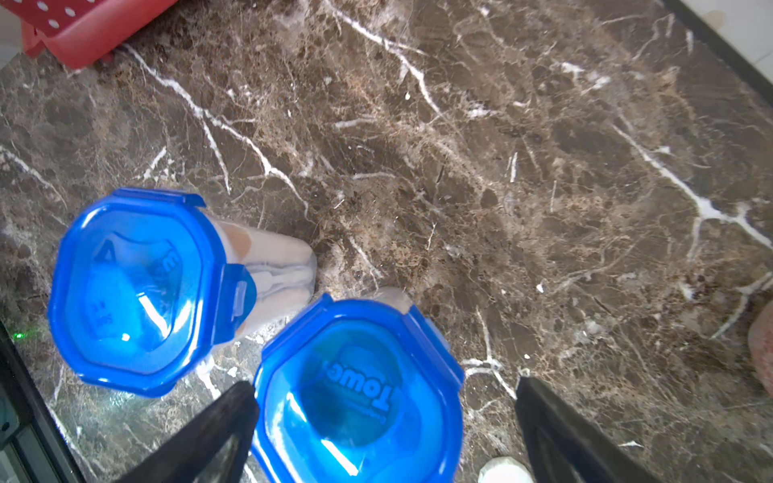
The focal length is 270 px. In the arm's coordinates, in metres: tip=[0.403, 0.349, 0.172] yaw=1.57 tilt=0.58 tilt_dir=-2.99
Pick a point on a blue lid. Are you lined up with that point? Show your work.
Blue lid: pixel (141, 317)
Where the gripper would land: (389, 382)
Gap right in the image ≈ -0.111 m
Gap up in the image ≈ 0.020 m
Image right, in the arm's axes = (cos(yaw), sin(yaw)) = (cos(1.57), sin(1.57)) = (0.001, 1.000)
Image up, in the arm's axes = (-sin(yaw), cos(yaw)) = (-1.000, 0.001)
Move = gap right × image right + gap up × image up = -0.111 × (0.001, 1.000) + 0.020 × (-1.000, 0.001) = (-0.020, -0.111) m
New position = tip + move = (0.403, 0.349) + (-0.020, -0.111) = (0.383, 0.238) m
Distance to move = √((-0.020)² + (-0.111)²) = 0.113 m
Lined up (within 0.02 m)? 0.113 ≥ 0.02, so no
